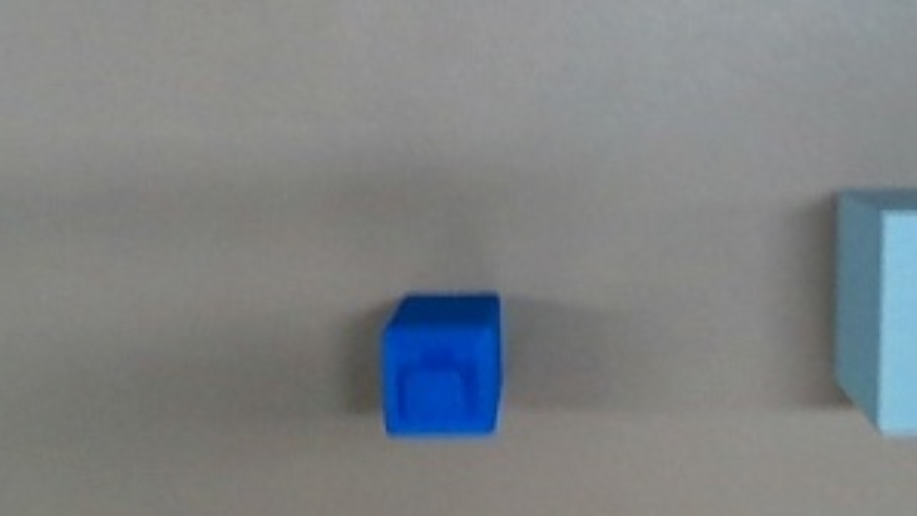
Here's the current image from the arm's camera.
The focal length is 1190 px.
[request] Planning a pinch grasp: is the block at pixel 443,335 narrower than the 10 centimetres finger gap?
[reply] Yes.
